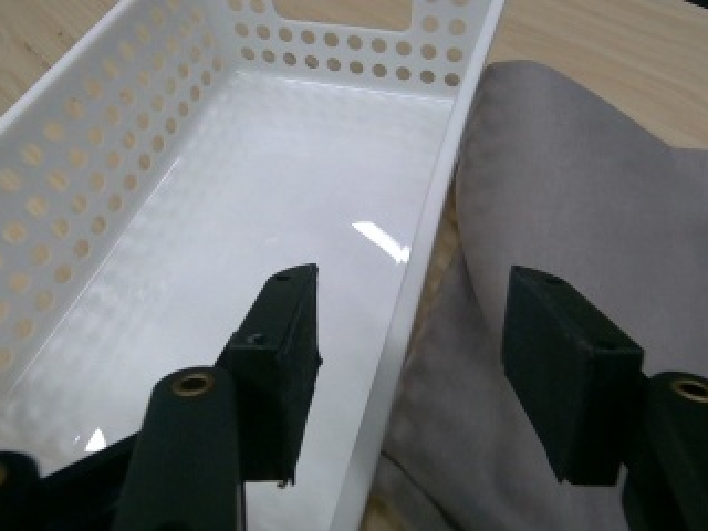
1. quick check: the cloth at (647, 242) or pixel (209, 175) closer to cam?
the cloth at (647, 242)
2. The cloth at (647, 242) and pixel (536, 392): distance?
approx. 11.3 centimeters
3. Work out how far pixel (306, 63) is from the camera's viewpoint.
approx. 29.0 centimeters
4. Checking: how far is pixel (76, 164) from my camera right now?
approx. 21.4 centimeters
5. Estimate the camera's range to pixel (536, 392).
approx. 8.5 centimeters
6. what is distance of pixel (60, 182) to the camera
approx. 20.9 centimeters
